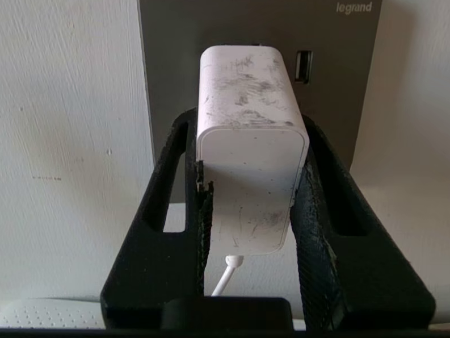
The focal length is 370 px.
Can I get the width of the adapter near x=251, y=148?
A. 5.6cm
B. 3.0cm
B
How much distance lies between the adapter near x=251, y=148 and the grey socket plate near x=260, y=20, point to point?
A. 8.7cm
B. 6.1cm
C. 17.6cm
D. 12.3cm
B
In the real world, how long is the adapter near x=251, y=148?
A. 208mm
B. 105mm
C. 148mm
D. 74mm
D
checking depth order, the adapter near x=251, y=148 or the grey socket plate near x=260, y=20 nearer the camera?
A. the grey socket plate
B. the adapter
B
